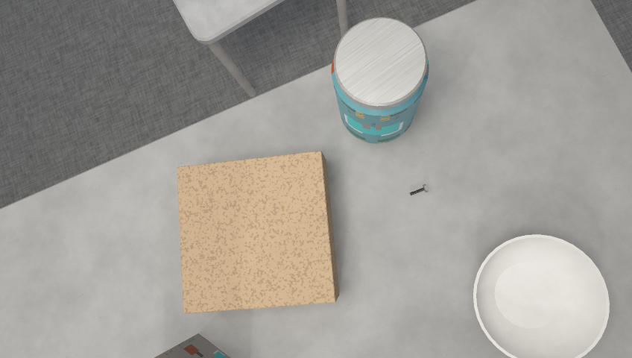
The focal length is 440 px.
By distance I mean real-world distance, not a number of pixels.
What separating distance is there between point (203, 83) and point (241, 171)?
1.20 metres

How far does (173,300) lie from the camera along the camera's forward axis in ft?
1.75

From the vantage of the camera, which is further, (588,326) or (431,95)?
(431,95)

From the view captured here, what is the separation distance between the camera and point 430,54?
21.13 inches

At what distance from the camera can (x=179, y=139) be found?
1.840 ft

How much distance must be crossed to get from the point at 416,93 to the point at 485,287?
0.23 m

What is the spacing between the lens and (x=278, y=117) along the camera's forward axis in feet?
1.80

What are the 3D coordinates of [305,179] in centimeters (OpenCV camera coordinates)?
(-1.2, 0.0, 47.3)

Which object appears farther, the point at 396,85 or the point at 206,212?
the point at 206,212

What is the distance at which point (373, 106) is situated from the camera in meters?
0.39

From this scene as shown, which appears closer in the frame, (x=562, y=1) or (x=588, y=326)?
(x=588, y=326)

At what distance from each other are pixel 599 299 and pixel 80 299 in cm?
59.0

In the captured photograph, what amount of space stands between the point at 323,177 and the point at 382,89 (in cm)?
12.4

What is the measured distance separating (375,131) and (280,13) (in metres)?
1.26

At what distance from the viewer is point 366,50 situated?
393mm

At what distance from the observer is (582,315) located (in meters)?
0.46

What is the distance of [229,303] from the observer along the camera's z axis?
46.4cm

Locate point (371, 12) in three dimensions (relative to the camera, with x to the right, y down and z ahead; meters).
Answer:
(0.195, -0.584, 1.549)

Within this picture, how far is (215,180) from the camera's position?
0.48m

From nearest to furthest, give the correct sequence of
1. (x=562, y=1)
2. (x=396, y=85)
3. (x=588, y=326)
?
(x=396, y=85)
(x=588, y=326)
(x=562, y=1)

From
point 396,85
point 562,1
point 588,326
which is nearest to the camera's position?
point 396,85

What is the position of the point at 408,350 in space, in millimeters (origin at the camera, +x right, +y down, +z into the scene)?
(104, 192, 494)

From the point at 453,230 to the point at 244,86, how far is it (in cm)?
109.1
